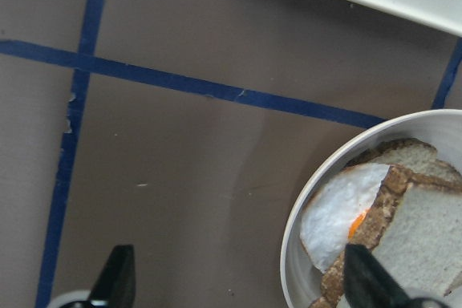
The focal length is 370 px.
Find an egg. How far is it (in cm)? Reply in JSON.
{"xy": [336, 210], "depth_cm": 22.8}
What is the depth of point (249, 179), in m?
0.246
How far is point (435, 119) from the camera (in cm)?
23.0
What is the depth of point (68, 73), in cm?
21.4
